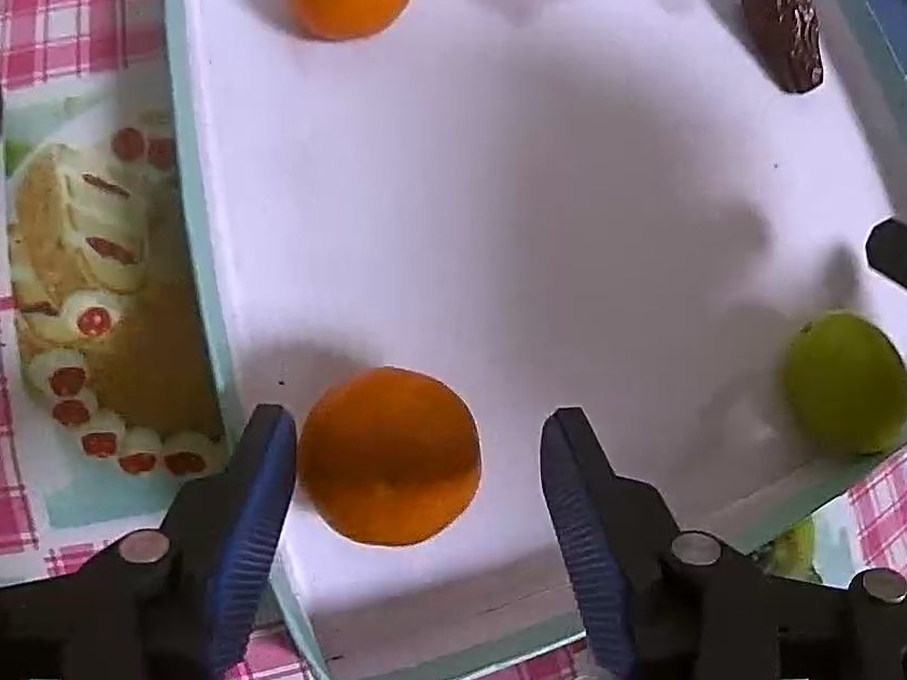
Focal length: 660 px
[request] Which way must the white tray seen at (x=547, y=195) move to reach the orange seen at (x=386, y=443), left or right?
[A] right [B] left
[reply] B
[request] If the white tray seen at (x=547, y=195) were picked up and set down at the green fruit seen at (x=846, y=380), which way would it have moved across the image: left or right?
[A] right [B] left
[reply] A
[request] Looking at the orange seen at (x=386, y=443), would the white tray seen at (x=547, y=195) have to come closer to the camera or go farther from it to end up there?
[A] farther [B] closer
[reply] B
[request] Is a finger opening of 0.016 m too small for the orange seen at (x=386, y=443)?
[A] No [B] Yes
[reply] B
